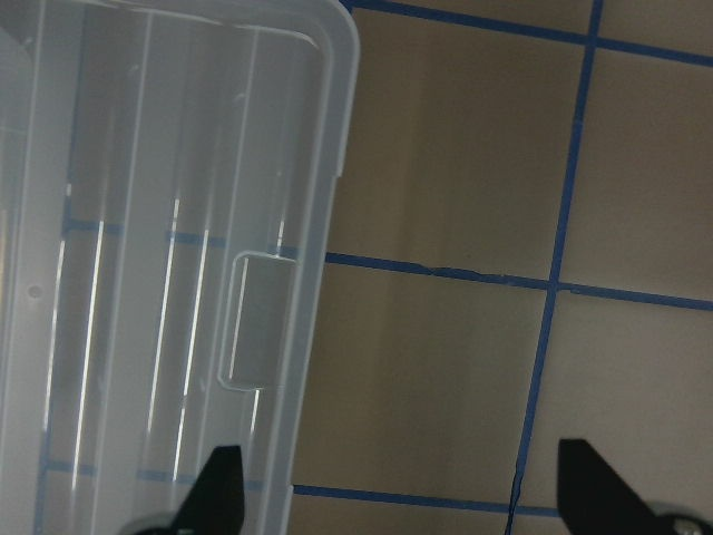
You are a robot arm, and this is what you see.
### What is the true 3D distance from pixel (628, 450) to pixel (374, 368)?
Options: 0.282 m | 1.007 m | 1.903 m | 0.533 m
0.282 m

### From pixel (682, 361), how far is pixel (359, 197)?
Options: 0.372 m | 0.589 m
0.372 m

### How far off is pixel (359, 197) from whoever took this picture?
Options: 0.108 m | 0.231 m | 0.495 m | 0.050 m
0.495 m

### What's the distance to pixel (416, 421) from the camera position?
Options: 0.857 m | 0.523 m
0.523 m

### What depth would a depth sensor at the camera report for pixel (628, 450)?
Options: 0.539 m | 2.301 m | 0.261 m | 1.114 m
0.539 m

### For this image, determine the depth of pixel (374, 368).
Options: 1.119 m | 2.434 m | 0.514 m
0.514 m

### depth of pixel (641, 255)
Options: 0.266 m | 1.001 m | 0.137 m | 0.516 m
0.516 m

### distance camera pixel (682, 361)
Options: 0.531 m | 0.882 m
0.531 m

